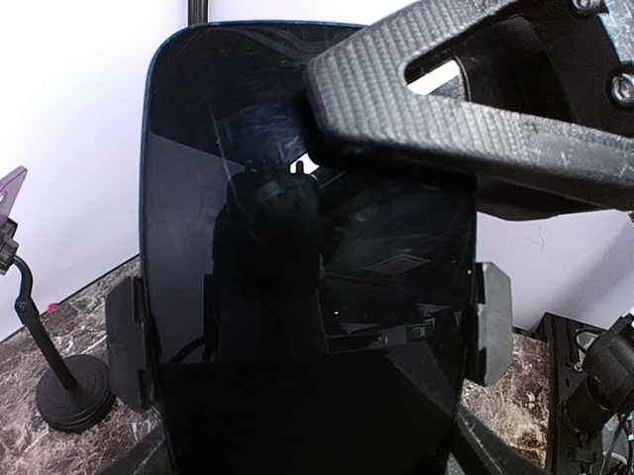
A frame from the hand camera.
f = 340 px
The distance from the camera to the surface at (59, 368) is 11.3 inches.
The camera is separated from the surface at (544, 63) by 2.4 inches.
distance from the surface at (123, 93) to the surface at (411, 430) is roughly 24.5 inches
In this image, the depth of the surface at (411, 430) is roughly 3.0 inches.
The z-distance from the camera to the surface at (28, 180) is 15.1 inches.
